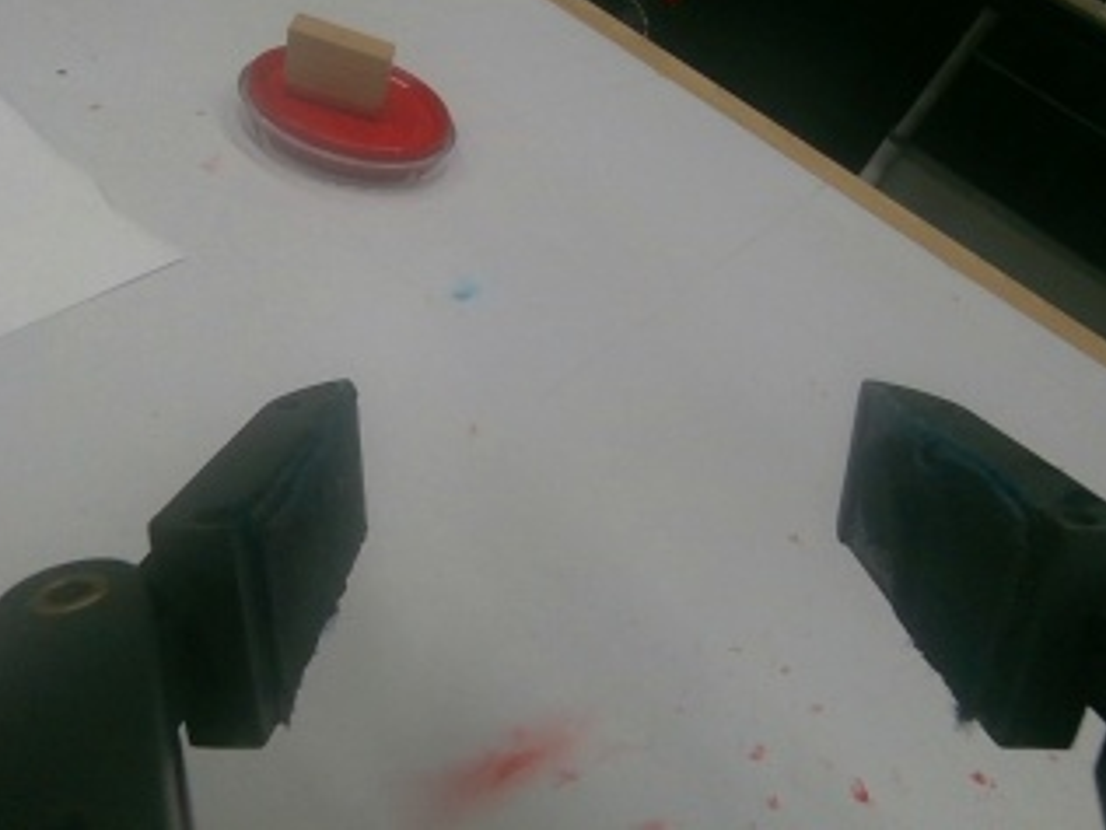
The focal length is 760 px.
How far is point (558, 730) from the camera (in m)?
0.163
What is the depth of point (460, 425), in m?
0.213
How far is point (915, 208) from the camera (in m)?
1.598
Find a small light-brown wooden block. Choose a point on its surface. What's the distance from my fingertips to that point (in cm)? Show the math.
Where the fingertips would meet: at (605, 453), depth: about 11.2 cm
Small light-brown wooden block: at (337, 61), depth: about 26.4 cm
Ahead = object depth - fingertip depth = 26.4 - 11.2 = 15.2 cm
Right of the fingertips: about -8.1 cm
Down from the fingertips: about -12.8 cm
Distance = sqrt(ahead^2 + right^2 + down^2) = sqrt(15.2^2 + (-8.1)^2 + (-12.8)^2) = 21.5 cm
